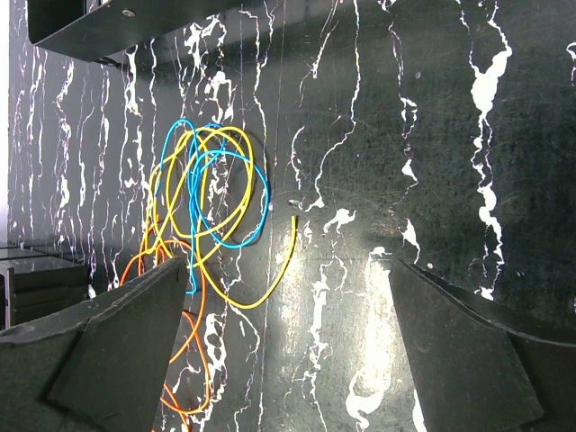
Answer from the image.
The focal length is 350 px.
Along the viewing direction, how far away is pixel 289,277? Use cm. Leave out the unit. 23
I want to know how far pixel 184,341 is from pixel 92,185. Use cm. Leave out the unit. 22
camera distance: pixel 184,341 less than pixel 92,185? Yes.
quick q: pixel 185,112 under 60 centimeters from the cam? Yes.
Estimate how far from the lens pixel 167,337 is. Use cm. Leave out the unit. 12
